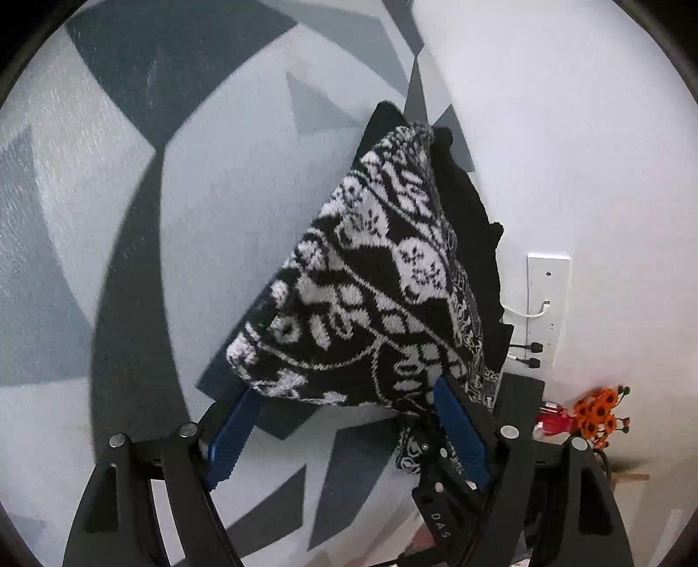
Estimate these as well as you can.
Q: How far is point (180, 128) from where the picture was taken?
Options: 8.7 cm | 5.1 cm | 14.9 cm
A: 8.7 cm
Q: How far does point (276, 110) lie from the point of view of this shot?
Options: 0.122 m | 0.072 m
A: 0.122 m
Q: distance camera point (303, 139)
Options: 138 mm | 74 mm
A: 138 mm
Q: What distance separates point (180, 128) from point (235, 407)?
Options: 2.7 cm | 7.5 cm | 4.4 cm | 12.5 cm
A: 12.5 cm
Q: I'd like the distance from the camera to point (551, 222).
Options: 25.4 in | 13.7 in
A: 13.7 in
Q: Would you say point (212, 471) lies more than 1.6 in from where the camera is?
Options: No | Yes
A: Yes
